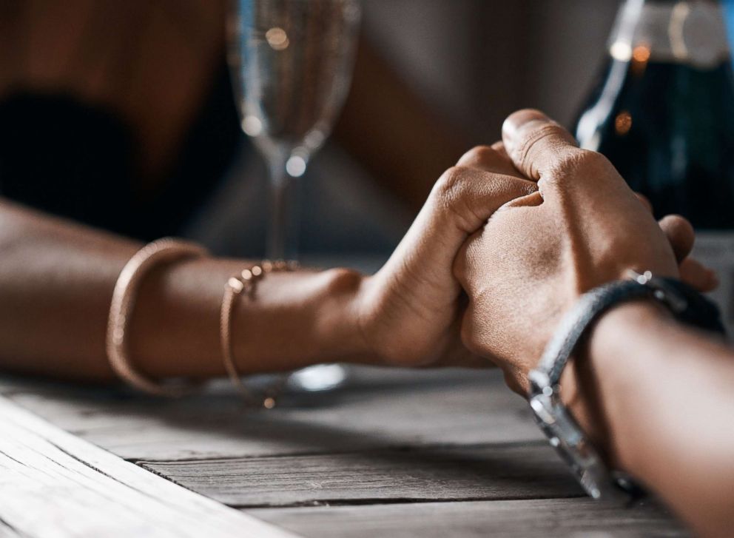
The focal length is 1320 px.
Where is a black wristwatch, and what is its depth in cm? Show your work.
Pixel: (566, 346)
Opposite edges: (561, 457), (650, 273)
Size in the image = √((650 - 561)² + (457 - 273)²) = 204 px
True size ≈ 6.5 cm
Distance = focal length · true size / size in the image = 1320 · 6.5 / 204 = 42.1 cm
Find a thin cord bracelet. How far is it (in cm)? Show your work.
Pixel: (126, 313)
Opposite edges: (132, 385), (152, 242)
Size in the image = √((152 - 132)² + (385 - 242)²) = 144 px
True size ≈ 6.6 cm
Distance = focal length · true size / size in the image = 1320 · 6.6 / 144 = 60.5 cm
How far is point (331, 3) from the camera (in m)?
0.643
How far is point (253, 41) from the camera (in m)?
0.638
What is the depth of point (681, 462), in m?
0.372
